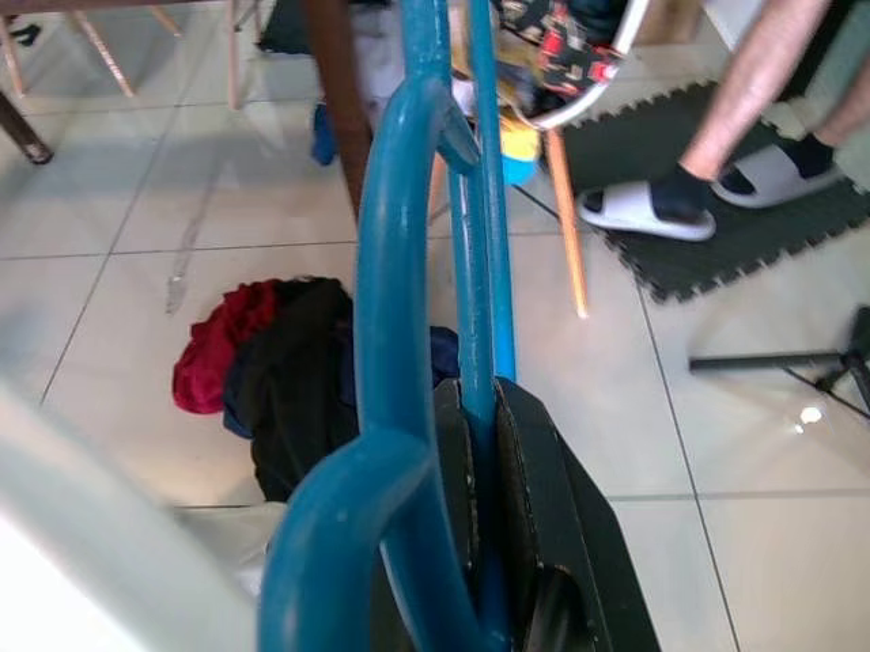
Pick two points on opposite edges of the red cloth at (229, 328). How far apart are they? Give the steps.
Physical size ≈ 24.4 cm
Edge pixels: (183, 409), (255, 283)
Size in the image = √((255 − 183)² + (409 − 283)²) = 145 px
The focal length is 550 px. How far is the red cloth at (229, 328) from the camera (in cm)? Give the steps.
Depth = focal length × physical size ÷ size in the image = 550 × 24.4 ÷ 145 = 92.6 cm
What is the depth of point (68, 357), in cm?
99.3
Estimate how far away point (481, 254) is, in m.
0.097
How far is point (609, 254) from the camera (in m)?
1.092
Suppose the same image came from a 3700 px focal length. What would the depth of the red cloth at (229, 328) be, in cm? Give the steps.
Depth = focal length × physical size ÷ size in the image = 3700 × 24.4 ÷ 145 = 622.6 cm
